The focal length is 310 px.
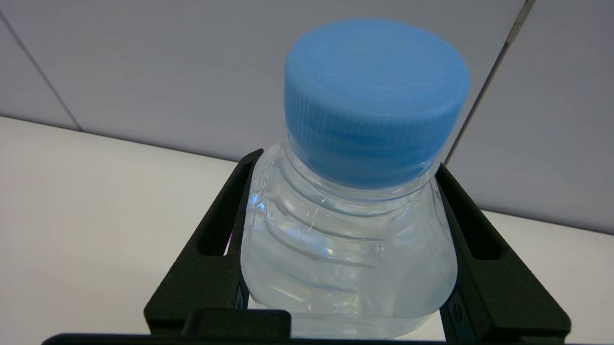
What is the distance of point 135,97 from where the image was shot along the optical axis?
314mm

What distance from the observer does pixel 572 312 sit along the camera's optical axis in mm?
247

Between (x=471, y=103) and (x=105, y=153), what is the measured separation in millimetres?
385

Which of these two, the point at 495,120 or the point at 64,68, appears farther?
the point at 64,68

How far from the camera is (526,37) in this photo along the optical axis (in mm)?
195

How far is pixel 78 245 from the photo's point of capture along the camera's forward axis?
27.9 cm

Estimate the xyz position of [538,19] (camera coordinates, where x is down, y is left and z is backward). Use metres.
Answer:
(-0.094, -0.140, -0.187)

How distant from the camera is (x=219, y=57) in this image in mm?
258

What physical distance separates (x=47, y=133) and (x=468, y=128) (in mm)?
472

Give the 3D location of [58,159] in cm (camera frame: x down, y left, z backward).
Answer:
(-1.7, 28.6, -35.2)

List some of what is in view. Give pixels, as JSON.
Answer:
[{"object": "soda water", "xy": [350, 249]}]

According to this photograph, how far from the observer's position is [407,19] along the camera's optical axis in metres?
0.204

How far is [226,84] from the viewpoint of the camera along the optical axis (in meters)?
0.277

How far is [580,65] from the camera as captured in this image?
0.655ft

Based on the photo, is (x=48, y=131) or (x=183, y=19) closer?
(x=183, y=19)

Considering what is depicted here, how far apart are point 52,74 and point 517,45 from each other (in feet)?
1.379

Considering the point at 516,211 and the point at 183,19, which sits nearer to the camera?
the point at 183,19
